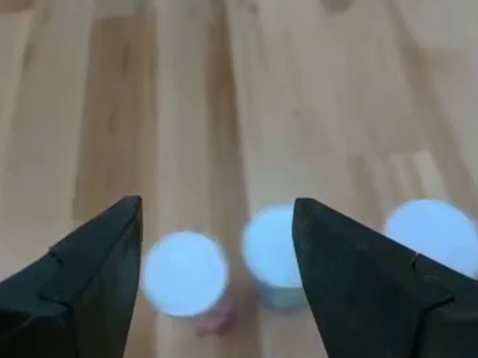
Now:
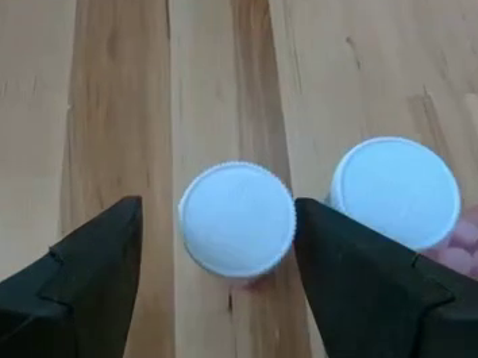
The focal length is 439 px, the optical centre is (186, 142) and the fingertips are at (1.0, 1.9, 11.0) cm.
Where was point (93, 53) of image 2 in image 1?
[96, 128]
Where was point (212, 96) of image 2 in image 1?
[189, 162]
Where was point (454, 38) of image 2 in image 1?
[383, 108]
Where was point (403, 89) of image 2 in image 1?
[341, 152]
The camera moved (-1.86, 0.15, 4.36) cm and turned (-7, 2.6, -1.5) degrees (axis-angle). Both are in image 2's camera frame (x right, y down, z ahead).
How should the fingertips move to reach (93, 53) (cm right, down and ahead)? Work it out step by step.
Match in image 1: (96, 128)
Lens distortion: small
Without the rotation = (96, 128) rotated by (7, -2.6, 1.5) degrees = (75, 71)
Shift in x = 75 - 93 = -18 px
Pixels from centre = 75 - 186 = -111 px
Depth = (focal length · move right - pixels from centre · move ahead) / shift = (439 · (-1.86) - (-111) · 4.36) / (-18) = (-816.54 - (-483.96)) / (-18) = -332.58 / (-18) = 18.5 cm
Right of the camera = (x - centre x) · depth / focal length = (93 - 186) · 18.5 / 439 = -3.9 cm
Down from the camera = (y - centre y) · depth / focal length = (53 - 142) · 18.5 / 439 = -3.8 cm
From the fingertips = (right, down, depth) - fingertips = (-3.9, -3.8, 18.5) - (1.0, 1.9, 11.0) = (-4.9, -5.7, 7.5) cm
If I closed now, would that point be between the fingertips? no
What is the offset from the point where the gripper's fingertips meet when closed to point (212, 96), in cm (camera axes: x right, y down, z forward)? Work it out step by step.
Match in image 1: (189, 162)
Lens distortion: small
Without the rotation = (189, 162) rotated by (7, -2.6, 1.5) degrees = (169, 108)
Shift in x = 169 - 212 = -43 px
Pixels from centre = 169 - 186 = -17 px
Depth = (focal length · move right - pixels from centre · move ahead) / shift = (439 · (-1.86) - (-17) · 4.36) / (-43) = (-816.54 - (-74.12)) / (-43) = -742.42 / (-43) = 17.3 cm
Right of the camera = (x - centre x) · depth / focal length = (212 - 186) · 17.3 / 439 = 1.0 cm
Down from the camera = (y - centre y) · depth / focal length = (96 - 142) · 17.3 / 439 = -1.8 cm
From the fingertips = (right, down, depth) - fingertips = (1.0, -1.8, 17.3) - (1.0, 1.9, 11.0) = (0.0, -3.7, 6.3) cm
If I closed now, would that point be between the fingertips? no
